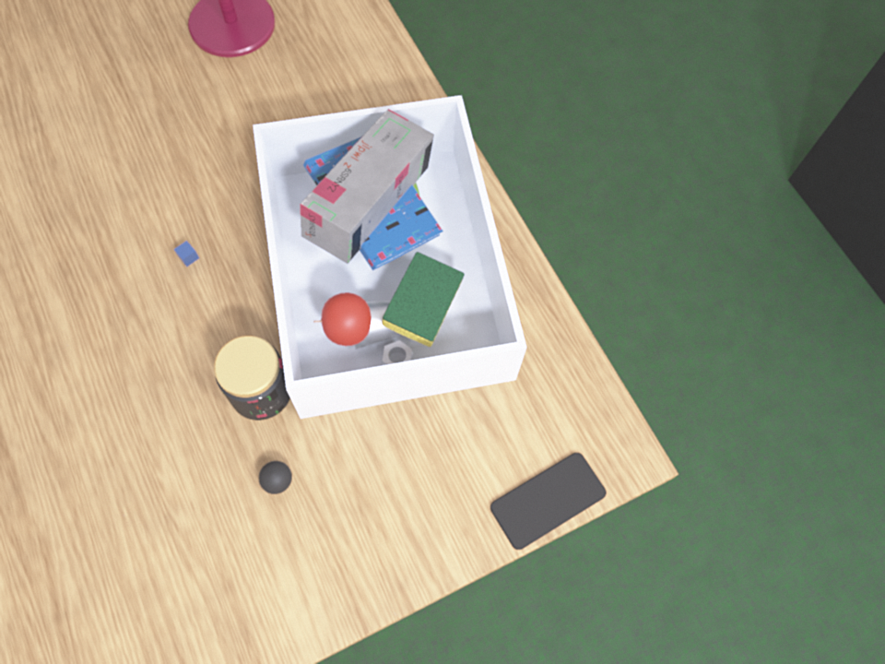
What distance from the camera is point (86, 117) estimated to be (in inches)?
49.18

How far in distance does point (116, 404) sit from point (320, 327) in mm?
292

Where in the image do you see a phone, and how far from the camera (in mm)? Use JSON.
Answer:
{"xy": [548, 501], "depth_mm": 1019}

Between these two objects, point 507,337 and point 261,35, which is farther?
point 261,35

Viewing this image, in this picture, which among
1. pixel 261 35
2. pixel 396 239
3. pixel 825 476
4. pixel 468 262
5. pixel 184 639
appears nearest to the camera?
pixel 184 639

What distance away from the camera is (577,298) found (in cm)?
213.4

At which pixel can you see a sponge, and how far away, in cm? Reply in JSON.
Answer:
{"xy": [422, 299], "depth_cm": 104.9}

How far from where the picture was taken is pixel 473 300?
1.136m

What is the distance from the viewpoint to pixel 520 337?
38.88 inches

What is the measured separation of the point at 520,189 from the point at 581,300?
0.384 m

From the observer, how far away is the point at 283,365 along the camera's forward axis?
3.311ft

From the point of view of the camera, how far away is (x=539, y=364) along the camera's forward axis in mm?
1103

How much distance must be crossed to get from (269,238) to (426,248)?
0.244 metres

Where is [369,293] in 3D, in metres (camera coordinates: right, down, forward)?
(-0.106, -0.055, 1.136)

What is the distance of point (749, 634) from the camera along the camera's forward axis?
5.927ft

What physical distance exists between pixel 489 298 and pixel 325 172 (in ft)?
0.953

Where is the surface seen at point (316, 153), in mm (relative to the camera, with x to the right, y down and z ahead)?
(-189, -268, 1178)

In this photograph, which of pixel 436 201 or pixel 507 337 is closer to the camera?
pixel 507 337

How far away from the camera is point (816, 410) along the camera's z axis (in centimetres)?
202.5
